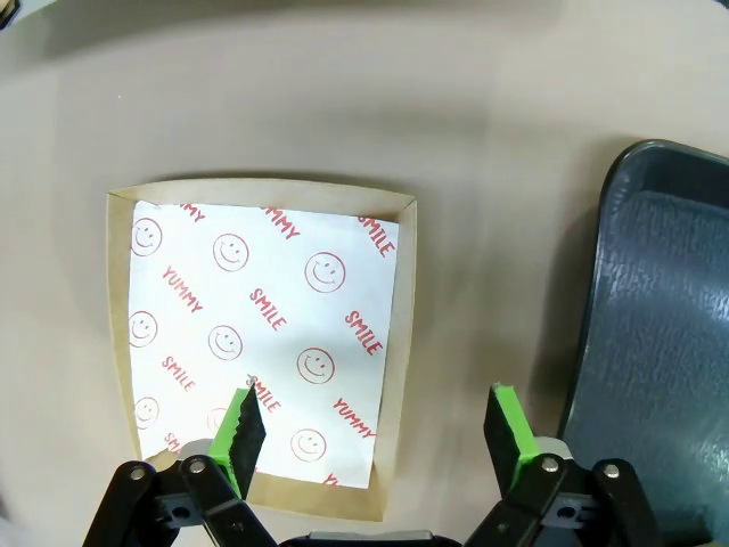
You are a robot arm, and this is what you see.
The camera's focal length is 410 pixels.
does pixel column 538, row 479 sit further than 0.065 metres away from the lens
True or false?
True

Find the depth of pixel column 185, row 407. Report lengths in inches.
I'd say 7.5 inches.

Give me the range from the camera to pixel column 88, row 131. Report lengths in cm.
Pixel column 88, row 131 sits about 17.4 centimetres away.

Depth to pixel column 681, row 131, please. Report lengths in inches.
5.6 inches or so.

